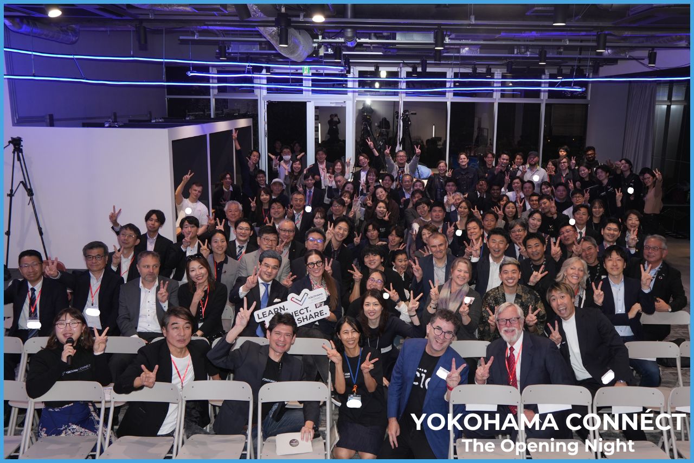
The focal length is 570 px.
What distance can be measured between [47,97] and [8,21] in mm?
1954

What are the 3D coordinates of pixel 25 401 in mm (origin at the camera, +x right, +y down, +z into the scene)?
(-2272, 1202, 4055)

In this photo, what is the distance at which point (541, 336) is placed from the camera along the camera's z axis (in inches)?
171

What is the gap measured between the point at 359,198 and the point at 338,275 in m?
3.00

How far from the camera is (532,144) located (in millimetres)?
16000

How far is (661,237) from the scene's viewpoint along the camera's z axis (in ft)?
18.4

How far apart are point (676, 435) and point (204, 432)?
11.6 feet

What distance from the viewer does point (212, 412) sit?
4.63 meters

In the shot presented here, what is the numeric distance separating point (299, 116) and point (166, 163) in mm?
8137

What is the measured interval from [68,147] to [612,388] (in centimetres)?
761

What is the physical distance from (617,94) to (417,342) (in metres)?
13.4

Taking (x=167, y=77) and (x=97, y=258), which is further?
(x=167, y=77)

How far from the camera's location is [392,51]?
11.7 m

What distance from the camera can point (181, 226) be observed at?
6.22 metres

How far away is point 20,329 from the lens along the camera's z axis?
4.95 meters

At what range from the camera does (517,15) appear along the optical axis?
769 cm

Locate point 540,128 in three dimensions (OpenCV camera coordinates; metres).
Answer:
(5.34, -2.83, 15.87)

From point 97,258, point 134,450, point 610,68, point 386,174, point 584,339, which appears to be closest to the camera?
point 134,450

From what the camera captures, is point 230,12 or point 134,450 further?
point 230,12

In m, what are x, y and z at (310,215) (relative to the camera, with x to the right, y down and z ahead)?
(-0.49, -0.22, 7.66)

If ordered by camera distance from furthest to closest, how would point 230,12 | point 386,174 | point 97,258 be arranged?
point 386,174 > point 230,12 > point 97,258

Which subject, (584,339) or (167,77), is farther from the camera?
(167,77)

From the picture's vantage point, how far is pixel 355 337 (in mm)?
4016
